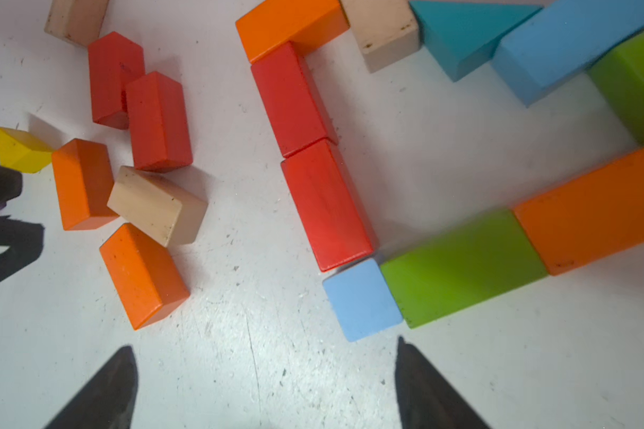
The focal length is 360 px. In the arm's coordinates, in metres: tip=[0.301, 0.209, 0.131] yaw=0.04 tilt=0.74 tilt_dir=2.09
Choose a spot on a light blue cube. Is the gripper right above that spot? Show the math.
Light blue cube: pixel (359, 299)
Where the gripper would land: (344, 302)
Gap right in the picture ≈ 0.008 m
Gap up in the picture ≈ 0.003 m
Picture right, in the arm's axes = (cos(yaw), sin(yaw)) = (cos(0.04), sin(0.04)) = (0.999, 0.040)
Picture up, in the arm's axes = (-sin(yaw), cos(yaw)) = (-0.040, 0.999)
Move = gap right * picture right + gap up * picture up = 0.008 * (0.999, 0.040) + 0.003 * (-0.040, 0.999) = (0.008, 0.003) m
New position = tip + move = (0.301, 0.209) + (0.008, 0.003) = (0.309, 0.212) m
Distance to move = sqrt(0.008^2 + 0.003^2) = 0.009 m
Lined up (within 0.02 m)? 0.009 < 0.02, so yes
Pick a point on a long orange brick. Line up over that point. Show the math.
Long orange brick: pixel (616, 204)
Where the gripper would land: (344, 302)
Gap right in the picture ≈ 0.112 m
Gap up in the picture ≈ 0.044 m
Picture right, in the arm's axes = (cos(yaw), sin(yaw)) = (cos(0.04), sin(0.04)) = (0.999, 0.040)
Picture up, in the arm's axes = (-sin(yaw), cos(yaw)) = (-0.040, 0.999)
Move = gap right * picture right + gap up * picture up = 0.112 * (0.999, 0.040) + 0.044 * (-0.040, 0.999) = (0.110, 0.048) m
New position = tip + move = (0.301, 0.209) + (0.110, 0.048) = (0.411, 0.257) m
Distance to move = sqrt(0.110^2 + 0.048^2) = 0.120 m
Lined up before the move (within 0.02 m)? 0.120 >= 0.02, so no
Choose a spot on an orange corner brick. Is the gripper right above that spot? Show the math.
Orange corner brick: pixel (292, 11)
Where the gripper would land: (344, 302)
Gap right in the picture ≈ -0.024 m
Gap up in the picture ≈ 0.150 m
Picture right, in the arm's axes = (cos(yaw), sin(yaw)) = (cos(0.04), sin(0.04)) = (0.999, 0.040)
Picture up, in the arm's axes = (-sin(yaw), cos(yaw)) = (-0.040, 0.999)
Move = gap right * picture right + gap up * picture up = -0.024 * (0.999, 0.040) + 0.150 * (-0.040, 0.999) = (-0.030, 0.149) m
New position = tip + move = (0.301, 0.209) + (-0.030, 0.149) = (0.271, 0.358) m
Distance to move = sqrt((-0.030)^2 + 0.149^2) = 0.152 m
Lined up (within 0.02 m)? 0.152 >= 0.02, so no
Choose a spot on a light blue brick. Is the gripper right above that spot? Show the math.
Light blue brick: pixel (586, 20)
Where the gripper would land: (344, 302)
Gap right in the picture ≈ 0.109 m
Gap up in the picture ≈ 0.118 m
Picture right, in the arm's axes = (cos(yaw), sin(yaw)) = (cos(0.04), sin(0.04)) = (0.999, 0.040)
Picture up, in the arm's axes = (-sin(yaw), cos(yaw)) = (-0.040, 0.999)
Move = gap right * picture right + gap up * picture up = 0.109 * (0.999, 0.040) + 0.118 * (-0.040, 0.999) = (0.104, 0.122) m
New position = tip + move = (0.301, 0.209) + (0.104, 0.122) = (0.405, 0.331) m
Distance to move = sqrt(0.104^2 + 0.122^2) = 0.160 m
Lined up (within 0.02 m)? 0.160 >= 0.02, so no
